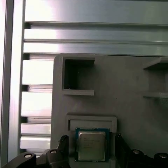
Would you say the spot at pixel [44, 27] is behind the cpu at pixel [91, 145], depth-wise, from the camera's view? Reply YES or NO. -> YES.
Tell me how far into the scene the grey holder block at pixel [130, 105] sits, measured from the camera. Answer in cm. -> The depth is 16.5 centimetres.
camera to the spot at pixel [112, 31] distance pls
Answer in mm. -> About 177 millimetres.
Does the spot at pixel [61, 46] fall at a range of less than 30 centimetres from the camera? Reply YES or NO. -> YES.
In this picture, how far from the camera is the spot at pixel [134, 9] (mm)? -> Somewhere near 177 millimetres.
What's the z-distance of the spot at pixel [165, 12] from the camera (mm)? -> 176 millimetres from the camera.
